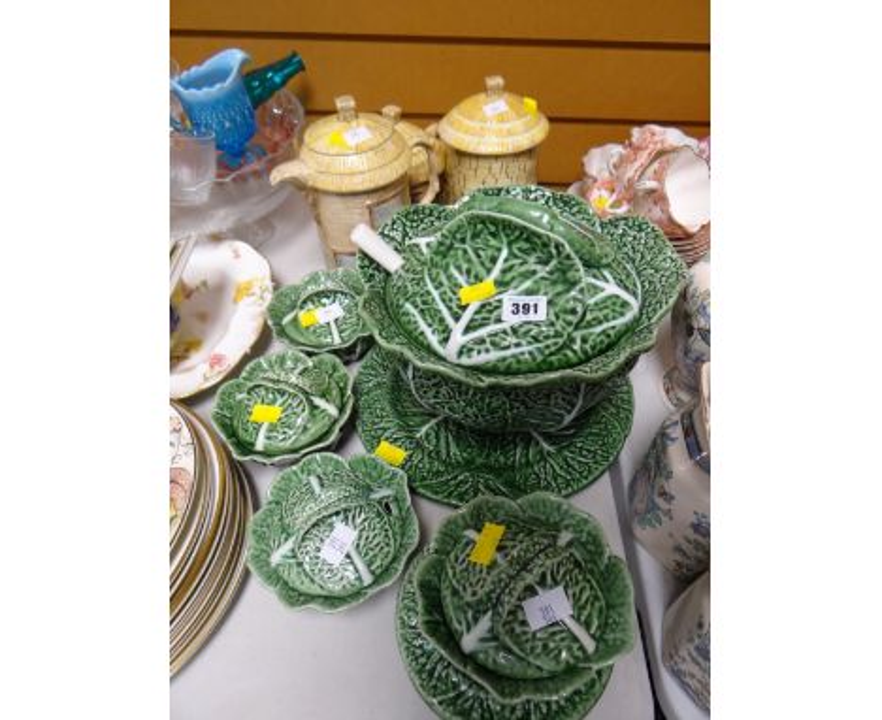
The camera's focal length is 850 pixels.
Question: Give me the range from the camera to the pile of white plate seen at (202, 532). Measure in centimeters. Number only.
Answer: 70.9

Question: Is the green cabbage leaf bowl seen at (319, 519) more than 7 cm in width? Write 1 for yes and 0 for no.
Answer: 1

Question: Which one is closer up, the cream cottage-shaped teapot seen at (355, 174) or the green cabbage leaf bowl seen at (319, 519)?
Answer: green cabbage leaf bowl

